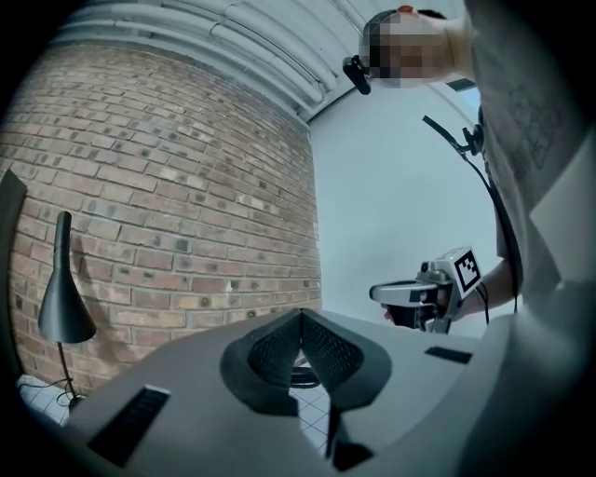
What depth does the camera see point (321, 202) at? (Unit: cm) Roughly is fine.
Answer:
94 cm.
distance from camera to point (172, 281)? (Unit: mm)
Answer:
335 mm.
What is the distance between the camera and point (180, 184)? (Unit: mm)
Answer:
396 mm.
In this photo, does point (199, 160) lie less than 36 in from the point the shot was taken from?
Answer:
Yep.
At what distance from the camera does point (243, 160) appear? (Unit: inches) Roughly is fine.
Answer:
24 in.
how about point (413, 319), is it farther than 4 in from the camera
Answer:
Yep.
